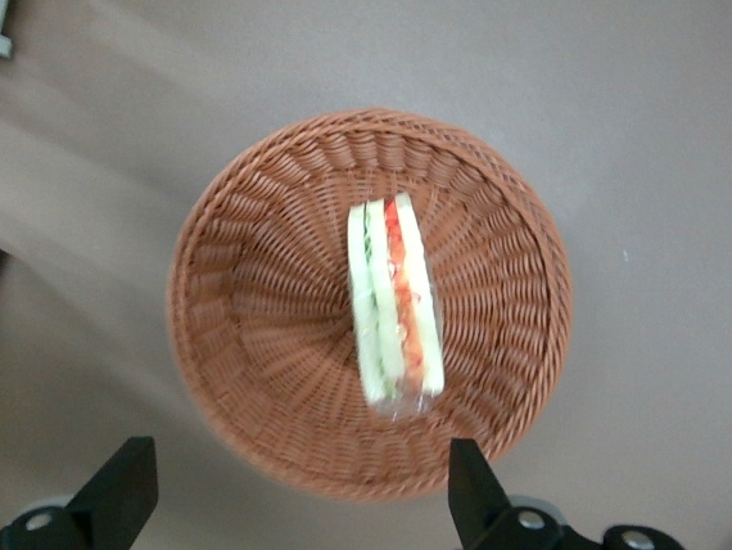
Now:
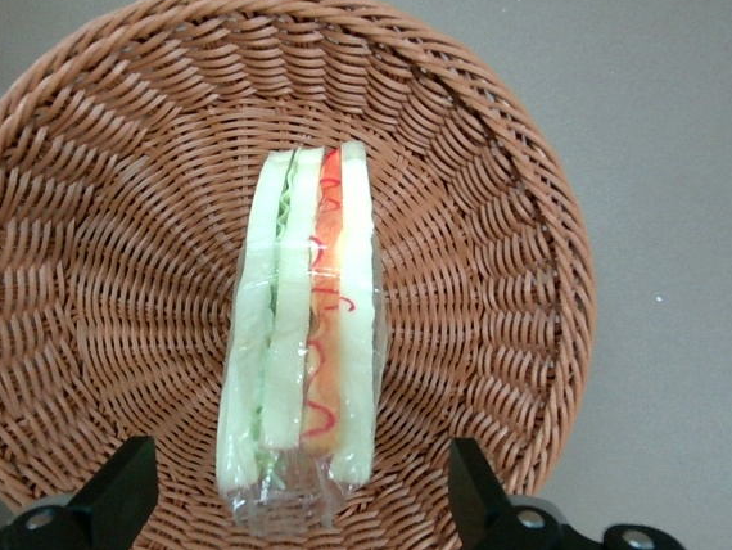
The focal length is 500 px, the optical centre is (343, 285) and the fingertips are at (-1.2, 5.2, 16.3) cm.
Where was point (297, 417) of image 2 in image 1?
[401, 362]
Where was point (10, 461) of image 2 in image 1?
[227, 418]
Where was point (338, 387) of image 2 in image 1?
[420, 343]
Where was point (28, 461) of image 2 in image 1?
[236, 417]
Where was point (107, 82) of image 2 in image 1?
[249, 186]
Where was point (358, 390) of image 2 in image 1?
[431, 343]
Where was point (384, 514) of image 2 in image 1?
[457, 422]
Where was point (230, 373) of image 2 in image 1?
[360, 345]
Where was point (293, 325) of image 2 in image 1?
[389, 314]
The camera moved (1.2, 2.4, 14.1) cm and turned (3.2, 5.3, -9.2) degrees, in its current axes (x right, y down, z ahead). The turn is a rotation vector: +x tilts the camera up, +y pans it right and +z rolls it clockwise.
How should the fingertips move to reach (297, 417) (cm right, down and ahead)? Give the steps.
Same point in image 1: (401, 362)
Lens distortion: small
Without the rotation = (401, 362) rotated by (-3.2, -5.3, 9.2) degrees = (340, 395)
Parallax in x = 340 - 297 = 43 px
Pixels from centre = 340 - 343 = -3 px
Depth = (focal length · move right - pixels from centre · move ahead) / parallax = (500 · 1.2 - (-3) · 14.1) / 43 = (600 - (-42.3)) / 43 = 642.3 / 43 = 14.9 cm
Right of the camera = (x - centre x) · depth / focal length = (297 - 343) · 14.9 / 500 = -1.4 cm
Down from the camera = (y - centre y) · depth / focal length = (417 - 285) · 14.9 / 500 = 3.9 cm
Offset = (right, down, depth) - fingertips = (-1.4, 3.9, 14.9) - (-1.2, 5.2, 16.3) = (-0.2, -1.3, -1.4) cm
Is that point where the fingertips would close? maybe
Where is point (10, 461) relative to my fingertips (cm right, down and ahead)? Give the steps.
Same point in image 1: (227, 418)
Lens distortion: small
Without the rotation = (227, 418) rotated by (-3.2, -5.3, 9.2) degrees = (152, 427)
Parallax in x = 152 - 10 = 142 px
Pixels from centre = 152 - 343 = -191 px
Depth = (focal length · move right - pixels from centre · move ahead) / parallax = (500 · 1.2 - (-191) · 14.1) / 142 = (600 - (-2693.1)) / 142 = 3293.1 / 142 = 23.2 cm
Right of the camera ≈ -15.6 cm
Down from the camera ≈ 8.3 cm
Offset = (right, down, depth) - fingertips = (-15.6, 8.3, 23.2) - (-1.2, 5.2, 16.3) = (-14.4, 3.1, 6.9) cm
Is that point where the fingertips would close? no
